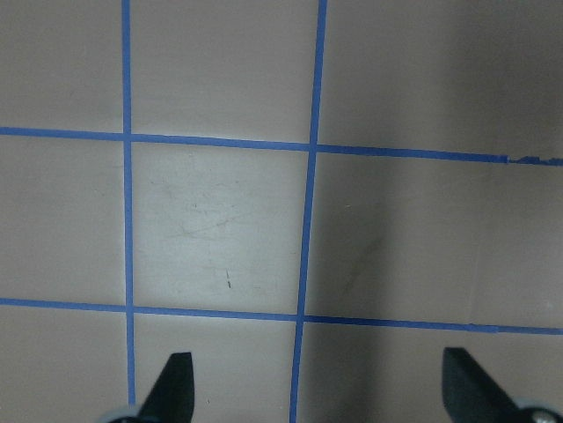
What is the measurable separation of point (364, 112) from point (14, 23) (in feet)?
1.468

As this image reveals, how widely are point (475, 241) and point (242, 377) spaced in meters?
0.383

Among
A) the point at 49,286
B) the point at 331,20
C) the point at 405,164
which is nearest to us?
the point at 331,20

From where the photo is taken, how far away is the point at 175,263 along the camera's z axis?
56.2cm

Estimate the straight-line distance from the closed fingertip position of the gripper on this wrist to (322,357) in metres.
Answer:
0.458

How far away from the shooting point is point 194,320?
0.579 m

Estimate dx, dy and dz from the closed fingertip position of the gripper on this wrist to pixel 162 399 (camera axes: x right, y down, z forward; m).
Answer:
(-0.046, -0.005, -0.046)

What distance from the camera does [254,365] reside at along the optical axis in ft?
1.947

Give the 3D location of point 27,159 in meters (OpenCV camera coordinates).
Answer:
(-0.335, -0.071, 0.532)

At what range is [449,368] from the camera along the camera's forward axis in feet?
0.459

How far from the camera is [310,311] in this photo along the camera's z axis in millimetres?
576

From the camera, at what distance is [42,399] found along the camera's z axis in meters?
0.604

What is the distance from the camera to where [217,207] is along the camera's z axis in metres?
0.546

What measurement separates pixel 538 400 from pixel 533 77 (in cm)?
46.5

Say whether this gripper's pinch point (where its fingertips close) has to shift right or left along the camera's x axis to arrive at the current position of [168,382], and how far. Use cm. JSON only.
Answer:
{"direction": "left", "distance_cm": 4.7}

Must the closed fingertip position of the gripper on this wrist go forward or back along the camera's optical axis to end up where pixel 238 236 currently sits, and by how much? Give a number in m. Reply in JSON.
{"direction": "forward", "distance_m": 0.394}

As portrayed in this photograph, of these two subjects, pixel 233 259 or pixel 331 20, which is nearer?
pixel 331 20

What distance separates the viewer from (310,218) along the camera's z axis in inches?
21.59

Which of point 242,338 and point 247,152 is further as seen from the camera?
point 242,338

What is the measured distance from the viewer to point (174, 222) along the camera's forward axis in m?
0.550

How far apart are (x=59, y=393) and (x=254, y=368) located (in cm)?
29.3

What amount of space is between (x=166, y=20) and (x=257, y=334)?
1.411ft

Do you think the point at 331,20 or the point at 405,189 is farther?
the point at 405,189

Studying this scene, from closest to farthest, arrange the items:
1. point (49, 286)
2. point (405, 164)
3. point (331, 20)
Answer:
point (331, 20), point (405, 164), point (49, 286)

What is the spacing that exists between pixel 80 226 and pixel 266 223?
0.251 metres

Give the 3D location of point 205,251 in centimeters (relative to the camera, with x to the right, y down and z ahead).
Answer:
(-10.7, 5.3, 55.8)

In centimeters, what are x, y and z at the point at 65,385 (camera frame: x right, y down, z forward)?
(-32.2, 25.4, 60.0)
